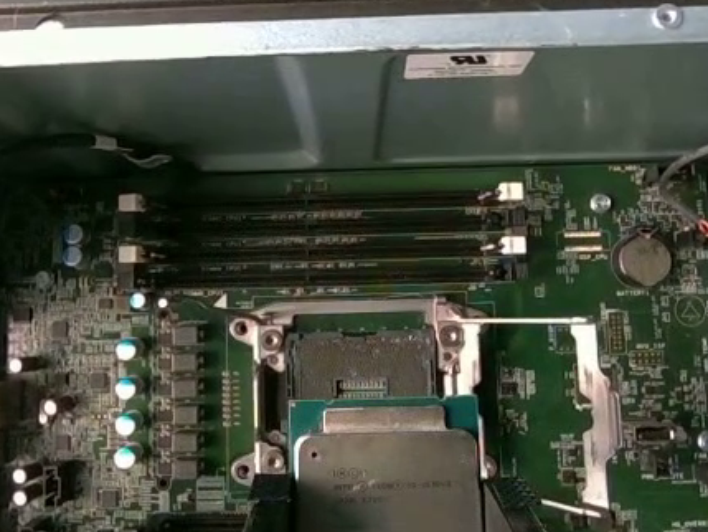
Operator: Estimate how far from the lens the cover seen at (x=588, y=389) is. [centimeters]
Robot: 20.9 cm
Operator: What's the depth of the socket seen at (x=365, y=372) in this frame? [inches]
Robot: 10.2 in
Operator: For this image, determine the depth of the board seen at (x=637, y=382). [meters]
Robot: 0.262 m
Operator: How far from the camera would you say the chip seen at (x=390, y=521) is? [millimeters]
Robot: 149 mm
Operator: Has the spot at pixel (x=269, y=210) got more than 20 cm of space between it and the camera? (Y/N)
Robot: Y
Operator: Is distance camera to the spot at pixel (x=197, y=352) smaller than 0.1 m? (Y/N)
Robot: N
